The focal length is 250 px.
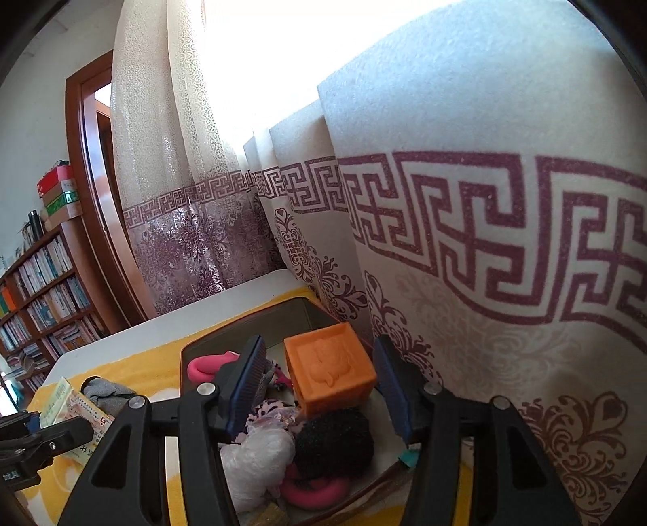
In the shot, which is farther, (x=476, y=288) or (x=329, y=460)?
(x=329, y=460)

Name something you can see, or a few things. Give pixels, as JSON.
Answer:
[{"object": "bookshelf", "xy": [45, 283]}]

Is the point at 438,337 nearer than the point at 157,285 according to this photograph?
Yes

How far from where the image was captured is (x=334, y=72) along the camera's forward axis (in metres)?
0.078

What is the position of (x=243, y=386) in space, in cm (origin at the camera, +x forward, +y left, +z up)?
(8.0, 2.7, -3.9)

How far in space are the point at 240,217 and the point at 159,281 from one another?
0.266 metres

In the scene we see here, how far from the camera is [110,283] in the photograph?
1.143 meters

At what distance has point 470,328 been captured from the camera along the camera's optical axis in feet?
0.249

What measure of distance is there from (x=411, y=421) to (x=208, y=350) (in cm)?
28.4

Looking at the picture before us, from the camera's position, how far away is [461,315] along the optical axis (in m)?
0.079

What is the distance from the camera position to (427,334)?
11.9 centimetres

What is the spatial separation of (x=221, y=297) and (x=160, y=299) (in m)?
0.186

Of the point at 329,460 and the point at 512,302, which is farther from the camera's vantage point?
the point at 329,460

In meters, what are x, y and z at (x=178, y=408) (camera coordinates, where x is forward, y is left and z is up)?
(0.061, 0.044, -0.042)

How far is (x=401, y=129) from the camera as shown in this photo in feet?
0.217

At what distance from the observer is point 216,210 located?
1.590 feet

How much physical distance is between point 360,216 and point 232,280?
19.84 inches

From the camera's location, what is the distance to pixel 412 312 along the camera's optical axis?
12.2 cm
